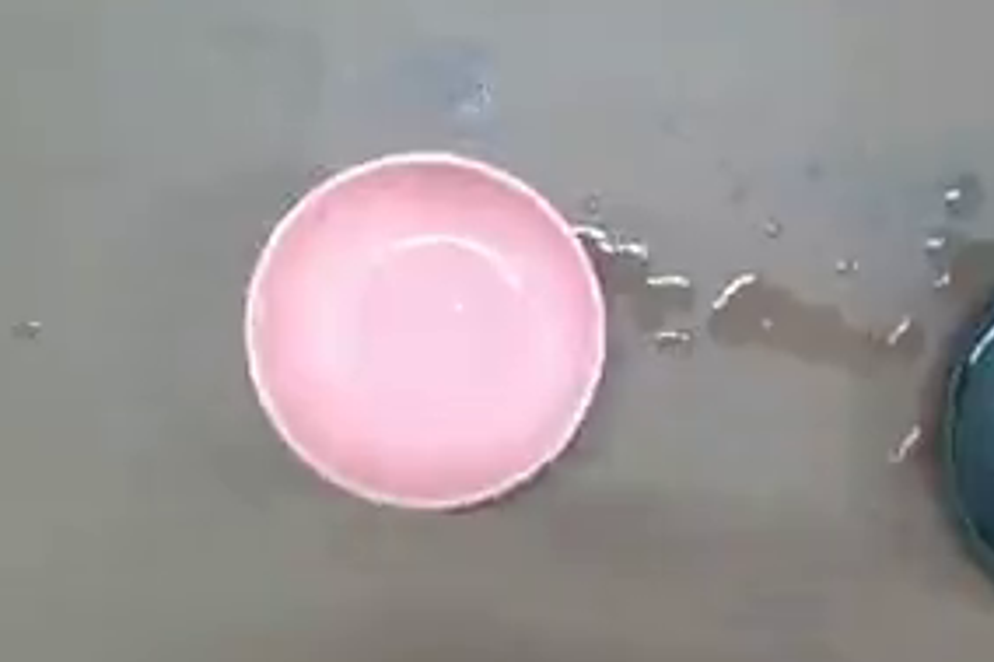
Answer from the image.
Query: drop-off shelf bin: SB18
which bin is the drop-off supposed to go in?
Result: bin SB18
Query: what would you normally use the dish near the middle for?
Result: it's normally used to hold food or liquids.
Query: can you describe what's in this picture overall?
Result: a round pink bowl sits on a plain grayish surface, seen from above. shiny wet-looking drops and streaks are scattered to its right, and part of a dark teal rounded object shows at the right edge.
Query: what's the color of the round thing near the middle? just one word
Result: pink
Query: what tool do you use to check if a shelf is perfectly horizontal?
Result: a spirit level
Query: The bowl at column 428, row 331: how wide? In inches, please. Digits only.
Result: 5.4
